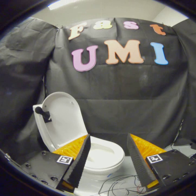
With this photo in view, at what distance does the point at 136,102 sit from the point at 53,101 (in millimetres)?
640

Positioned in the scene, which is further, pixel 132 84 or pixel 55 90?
pixel 55 90

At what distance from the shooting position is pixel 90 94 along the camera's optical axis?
0.83 meters

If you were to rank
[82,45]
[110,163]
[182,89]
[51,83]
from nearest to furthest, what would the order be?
[110,163] → [182,89] → [82,45] → [51,83]

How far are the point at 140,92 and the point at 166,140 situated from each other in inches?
26.70

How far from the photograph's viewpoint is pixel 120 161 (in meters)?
0.32

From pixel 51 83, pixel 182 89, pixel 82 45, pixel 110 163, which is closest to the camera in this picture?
pixel 110 163

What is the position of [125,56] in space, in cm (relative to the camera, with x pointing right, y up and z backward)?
(22.4, 41.2, -66.6)

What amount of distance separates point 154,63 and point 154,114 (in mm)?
538

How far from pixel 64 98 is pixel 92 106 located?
0.29 metres

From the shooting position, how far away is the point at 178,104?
23.01 inches

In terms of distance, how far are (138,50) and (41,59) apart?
3.257ft

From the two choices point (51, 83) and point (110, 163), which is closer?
point (110, 163)

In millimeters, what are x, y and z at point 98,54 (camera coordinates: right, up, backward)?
(-15, 470, -740)

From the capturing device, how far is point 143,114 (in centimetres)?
69.4

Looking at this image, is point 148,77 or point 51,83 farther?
point 51,83

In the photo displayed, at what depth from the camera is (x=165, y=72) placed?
60.1cm

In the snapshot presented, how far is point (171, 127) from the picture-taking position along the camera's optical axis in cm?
61.2

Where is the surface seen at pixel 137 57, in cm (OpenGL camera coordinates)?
(32.8, 40.5, -64.1)

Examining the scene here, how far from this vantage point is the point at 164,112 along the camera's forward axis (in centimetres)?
63.4

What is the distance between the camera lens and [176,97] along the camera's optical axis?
59.6cm

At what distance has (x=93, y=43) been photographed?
2.404ft

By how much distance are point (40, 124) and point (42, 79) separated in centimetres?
70.0
